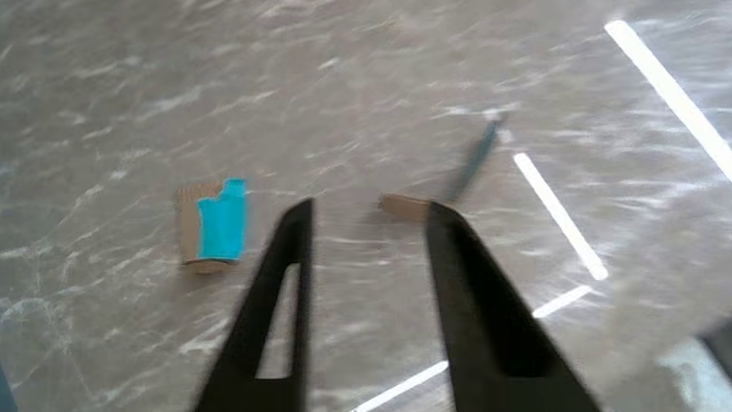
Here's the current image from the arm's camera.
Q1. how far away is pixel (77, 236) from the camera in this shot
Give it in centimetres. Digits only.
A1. 33.3

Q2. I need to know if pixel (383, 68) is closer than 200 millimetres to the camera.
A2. No

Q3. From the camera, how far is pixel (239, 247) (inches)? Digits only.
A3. 13.4

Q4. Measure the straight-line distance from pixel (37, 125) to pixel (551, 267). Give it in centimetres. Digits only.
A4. 36.8

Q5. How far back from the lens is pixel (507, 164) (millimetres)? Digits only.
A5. 381

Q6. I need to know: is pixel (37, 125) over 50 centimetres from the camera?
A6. No

